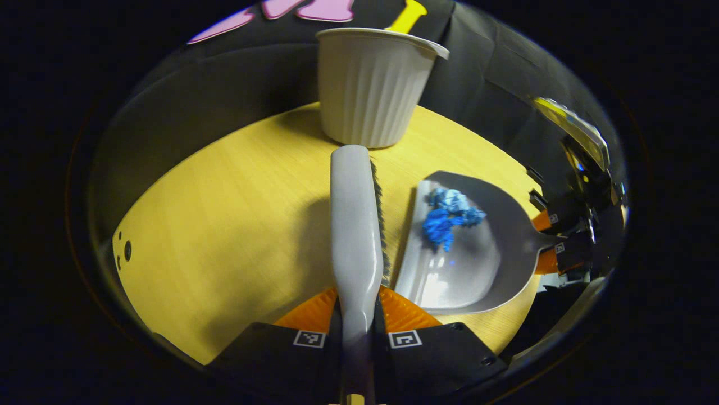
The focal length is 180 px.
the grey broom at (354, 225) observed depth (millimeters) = 116
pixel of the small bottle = Can't see any small bottle.
